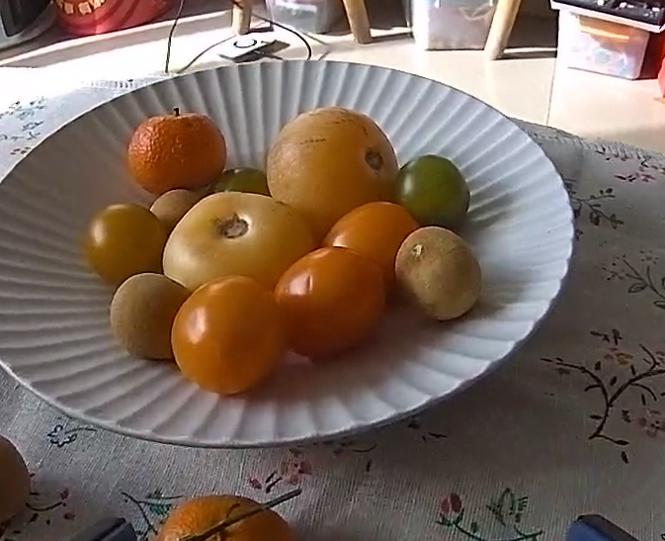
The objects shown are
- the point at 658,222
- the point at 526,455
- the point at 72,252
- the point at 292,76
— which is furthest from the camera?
the point at 292,76

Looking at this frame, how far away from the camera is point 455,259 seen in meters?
0.208

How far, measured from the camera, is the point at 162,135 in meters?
0.262

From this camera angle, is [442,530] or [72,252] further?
[72,252]

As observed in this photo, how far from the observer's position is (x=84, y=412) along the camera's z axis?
0.176 meters

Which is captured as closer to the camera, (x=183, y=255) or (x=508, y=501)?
(x=508, y=501)

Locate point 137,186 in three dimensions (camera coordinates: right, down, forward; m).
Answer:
(-0.078, -0.035, 0.287)

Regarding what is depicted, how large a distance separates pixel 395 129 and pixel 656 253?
117mm

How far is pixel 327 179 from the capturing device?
0.243 meters

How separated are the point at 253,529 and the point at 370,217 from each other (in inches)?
4.20

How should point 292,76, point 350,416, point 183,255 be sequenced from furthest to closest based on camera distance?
1. point 292,76
2. point 183,255
3. point 350,416

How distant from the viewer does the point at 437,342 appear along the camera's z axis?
0.683 feet

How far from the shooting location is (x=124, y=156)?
0.292 m

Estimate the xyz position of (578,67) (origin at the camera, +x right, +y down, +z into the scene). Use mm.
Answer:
(393, -335, 1117)

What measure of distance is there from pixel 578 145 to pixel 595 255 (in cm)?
8.1

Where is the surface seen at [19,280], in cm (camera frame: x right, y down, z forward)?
(-10.5, 0.1, 23.1)

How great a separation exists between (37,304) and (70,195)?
6.2cm

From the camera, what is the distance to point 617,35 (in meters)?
1.053

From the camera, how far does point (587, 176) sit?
310mm

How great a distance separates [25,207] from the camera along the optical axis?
10.16 inches

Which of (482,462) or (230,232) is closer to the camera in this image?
(482,462)

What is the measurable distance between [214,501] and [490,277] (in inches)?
4.39

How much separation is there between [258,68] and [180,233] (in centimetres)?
12.1
